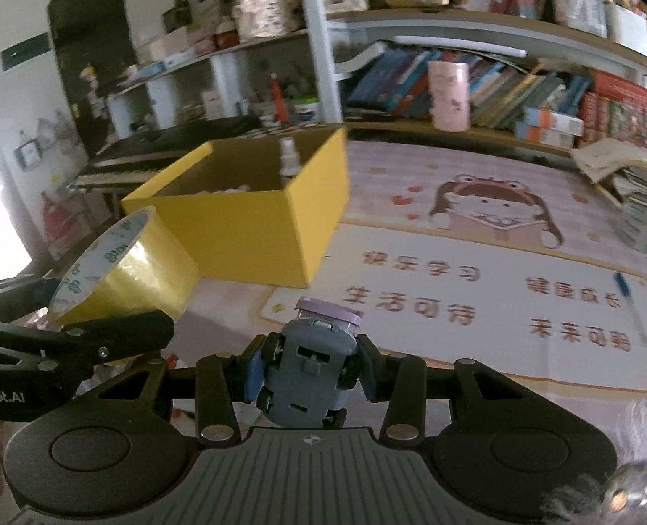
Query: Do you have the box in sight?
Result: Yes.
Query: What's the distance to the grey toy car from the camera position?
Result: 0.119 m.
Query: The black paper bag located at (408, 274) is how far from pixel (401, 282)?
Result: I can't spot any black paper bag.
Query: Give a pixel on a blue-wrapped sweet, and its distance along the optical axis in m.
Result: I don't see the blue-wrapped sweet anywhere in the frame.
